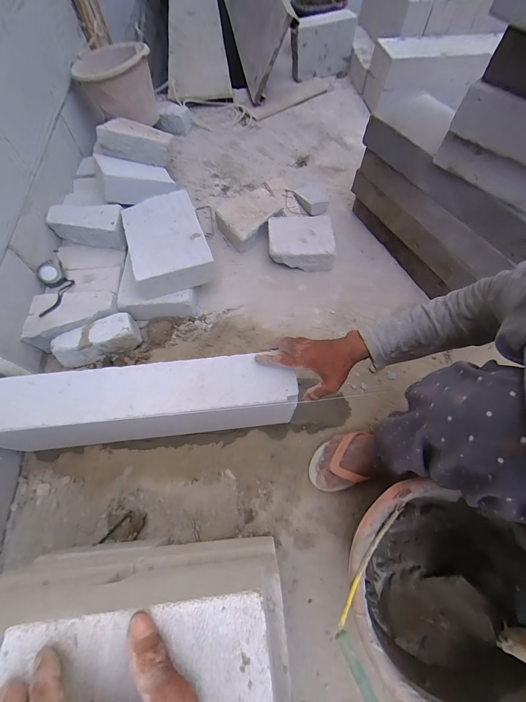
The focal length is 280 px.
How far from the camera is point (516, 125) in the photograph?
48.9 cm

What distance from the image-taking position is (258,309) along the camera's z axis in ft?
2.750

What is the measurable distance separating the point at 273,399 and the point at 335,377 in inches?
4.44

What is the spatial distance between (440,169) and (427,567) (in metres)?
0.795

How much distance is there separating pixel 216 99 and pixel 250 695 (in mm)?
1957

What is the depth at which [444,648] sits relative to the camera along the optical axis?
0.429 m

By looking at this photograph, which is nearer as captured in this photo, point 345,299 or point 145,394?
point 145,394

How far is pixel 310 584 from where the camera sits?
544mm

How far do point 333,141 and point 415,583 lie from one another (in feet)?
5.017

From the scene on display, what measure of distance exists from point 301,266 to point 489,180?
466mm

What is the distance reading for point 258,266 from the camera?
923 mm

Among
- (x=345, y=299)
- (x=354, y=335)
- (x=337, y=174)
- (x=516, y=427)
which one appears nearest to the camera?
(x=516, y=427)

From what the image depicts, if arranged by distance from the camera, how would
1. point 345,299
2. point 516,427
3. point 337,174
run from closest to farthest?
point 516,427
point 345,299
point 337,174

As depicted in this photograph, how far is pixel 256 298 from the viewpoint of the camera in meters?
0.854

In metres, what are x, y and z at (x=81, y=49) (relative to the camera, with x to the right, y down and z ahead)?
(-0.743, -1.230, 1.145)

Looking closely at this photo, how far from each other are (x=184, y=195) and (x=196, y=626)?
947mm

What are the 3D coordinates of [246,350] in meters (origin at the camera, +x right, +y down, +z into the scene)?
(-0.045, -0.001, 0.767)

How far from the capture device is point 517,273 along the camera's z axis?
0.323 metres

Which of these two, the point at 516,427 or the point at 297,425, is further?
the point at 297,425

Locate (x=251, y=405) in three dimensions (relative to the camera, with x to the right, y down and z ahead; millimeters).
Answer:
(-21, 95, 489)

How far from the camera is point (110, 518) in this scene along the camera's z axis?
595 millimetres

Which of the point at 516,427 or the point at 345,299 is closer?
the point at 516,427

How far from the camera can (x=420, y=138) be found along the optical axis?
0.732 m
